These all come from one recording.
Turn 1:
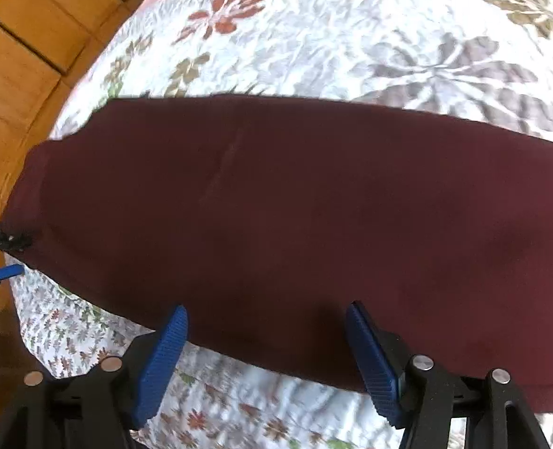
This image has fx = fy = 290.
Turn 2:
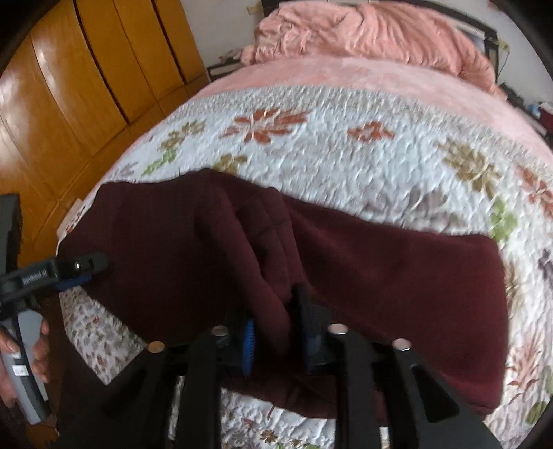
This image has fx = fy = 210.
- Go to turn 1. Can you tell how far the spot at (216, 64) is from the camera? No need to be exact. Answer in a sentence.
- From the lens, the spot at (216, 64) is about 26 cm away.
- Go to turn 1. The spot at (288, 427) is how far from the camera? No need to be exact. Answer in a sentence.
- Relative to the camera, the spot at (288, 427) sits at a depth of 12 cm.
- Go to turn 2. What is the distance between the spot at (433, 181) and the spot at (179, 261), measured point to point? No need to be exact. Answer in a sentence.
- The segment joining the spot at (433, 181) and the spot at (179, 261) has a length of 33 cm.
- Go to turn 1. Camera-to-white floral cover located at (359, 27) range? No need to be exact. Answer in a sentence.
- The distance between the lens and the white floral cover located at (359, 27) is 21 cm.
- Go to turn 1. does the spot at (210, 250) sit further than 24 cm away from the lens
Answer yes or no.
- no
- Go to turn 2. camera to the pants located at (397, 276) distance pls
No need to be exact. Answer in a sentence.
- The pants located at (397, 276) appear at a camera distance of 14 cm.
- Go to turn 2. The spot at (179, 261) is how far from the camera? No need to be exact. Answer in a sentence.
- The distance from the camera to the spot at (179, 261) is 20 cm.
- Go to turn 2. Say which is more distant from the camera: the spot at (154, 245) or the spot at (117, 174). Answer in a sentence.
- Checking the spot at (154, 245) against the spot at (117, 174), the farther from the camera turns out to be the spot at (117, 174).
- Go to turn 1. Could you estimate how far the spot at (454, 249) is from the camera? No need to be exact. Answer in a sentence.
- The camera sees the spot at (454, 249) at a depth of 12 cm.
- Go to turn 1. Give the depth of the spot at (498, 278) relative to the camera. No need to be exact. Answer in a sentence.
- In camera coordinates, the spot at (498, 278) has a depth of 11 cm.
